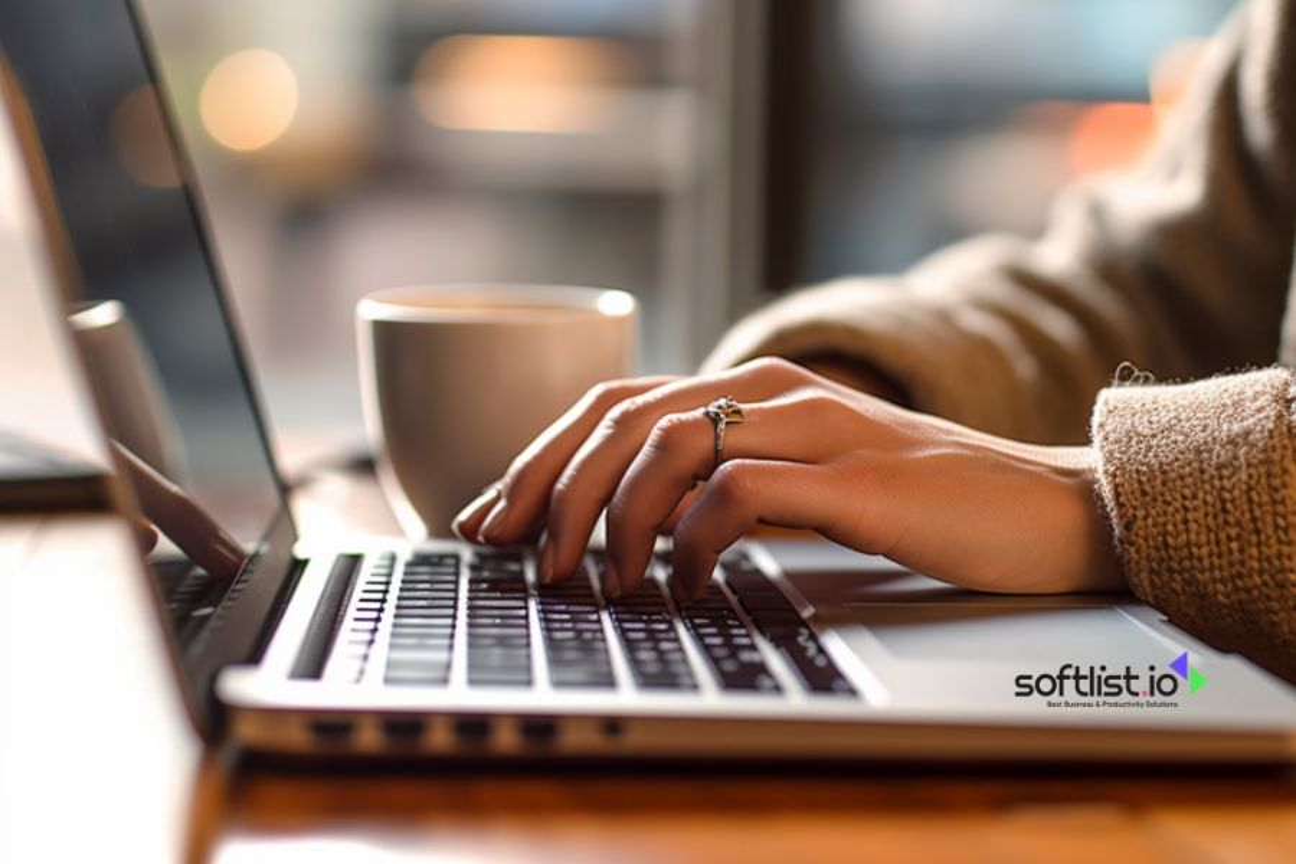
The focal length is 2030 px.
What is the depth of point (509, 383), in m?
0.586
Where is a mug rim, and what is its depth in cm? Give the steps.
Position in the image: (488, 294)
Edges: (356, 306), (635, 300)
Span in pixels = sqrt((635 - 356)^2 + (306 - 300)^2) = 279 px
Actual span: about 8.8 cm
Depth = focal length * actual span / span in pixels = 2030 * 8.8 / 279 = 64.0 cm
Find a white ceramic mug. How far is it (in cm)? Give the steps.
Position in the image: (477, 382)
Edges: (376, 448), (624, 293)
Span in pixels = sqrt((624 - 376)^2 + (448 - 293)^2) = 292 px
Actual span: about 8.5 cm
Depth = focal length * actual span / span in pixels = 2030 * 8.5 / 292 = 59.1 cm
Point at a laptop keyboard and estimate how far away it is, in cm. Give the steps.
Position in the image: (586, 630)
Edges: (353, 612), (824, 651)
Span in pixels = sqrt((824 - 353)^2 + (651 - 612)^2) = 473 px
Actual span: about 10.7 cm
Depth = focal length * actual span / span in pixels = 2030 * 10.7 / 473 = 45.9 cm
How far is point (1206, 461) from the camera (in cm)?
49.5
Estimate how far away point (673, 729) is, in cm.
41.3
